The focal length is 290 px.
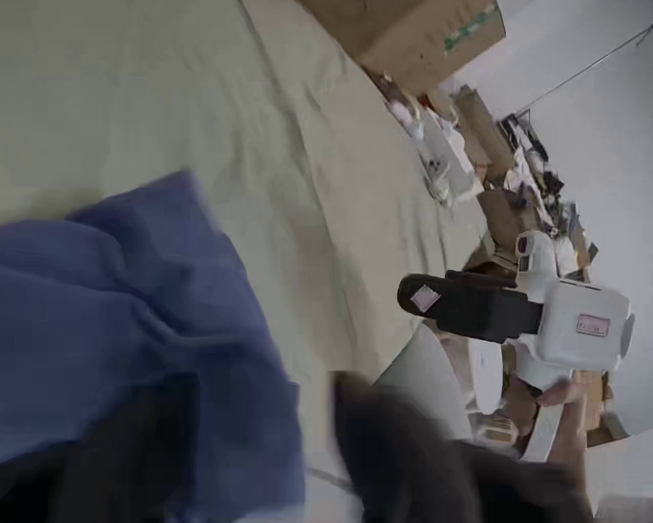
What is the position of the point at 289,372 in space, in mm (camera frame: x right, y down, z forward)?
(-27, 90, 226)

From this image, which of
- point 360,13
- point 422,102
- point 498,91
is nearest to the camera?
point 360,13

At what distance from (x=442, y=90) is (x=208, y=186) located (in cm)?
159.1

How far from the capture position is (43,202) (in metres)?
0.127

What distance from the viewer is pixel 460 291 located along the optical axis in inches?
9.17

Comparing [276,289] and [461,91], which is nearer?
[276,289]

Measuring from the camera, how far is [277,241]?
10.34 inches

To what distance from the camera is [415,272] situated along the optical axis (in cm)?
43.7

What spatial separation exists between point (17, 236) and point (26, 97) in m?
0.147

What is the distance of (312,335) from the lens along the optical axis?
257 mm

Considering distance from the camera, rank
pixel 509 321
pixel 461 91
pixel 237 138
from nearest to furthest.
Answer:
pixel 509 321 → pixel 237 138 → pixel 461 91

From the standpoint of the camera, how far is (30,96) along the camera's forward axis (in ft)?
0.412

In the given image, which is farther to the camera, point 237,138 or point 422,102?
point 422,102

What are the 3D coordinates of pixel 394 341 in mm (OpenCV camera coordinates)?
(85, 96, 347)

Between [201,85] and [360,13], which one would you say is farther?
[360,13]

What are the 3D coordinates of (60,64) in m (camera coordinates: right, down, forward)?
(-0.233, -0.187, 0.149)

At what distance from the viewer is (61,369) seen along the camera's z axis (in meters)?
0.099

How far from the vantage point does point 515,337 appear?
0.209 metres

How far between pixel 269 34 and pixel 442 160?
493 mm

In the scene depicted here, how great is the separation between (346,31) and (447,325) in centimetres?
82.6

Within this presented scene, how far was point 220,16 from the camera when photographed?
346mm

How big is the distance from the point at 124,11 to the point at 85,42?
0.105 m

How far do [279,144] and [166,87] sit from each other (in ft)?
0.459
